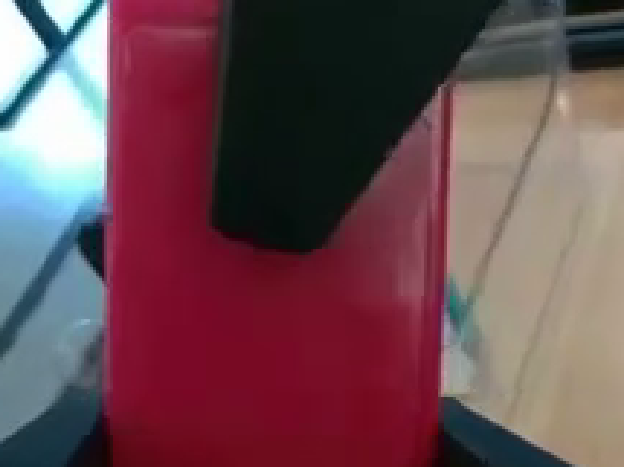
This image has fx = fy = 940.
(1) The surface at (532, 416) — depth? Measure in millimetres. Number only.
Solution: 422
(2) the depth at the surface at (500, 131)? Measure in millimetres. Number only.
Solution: 559
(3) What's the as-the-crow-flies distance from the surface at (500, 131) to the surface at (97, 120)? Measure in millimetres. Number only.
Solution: 2274
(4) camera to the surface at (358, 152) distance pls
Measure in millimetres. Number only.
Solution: 87
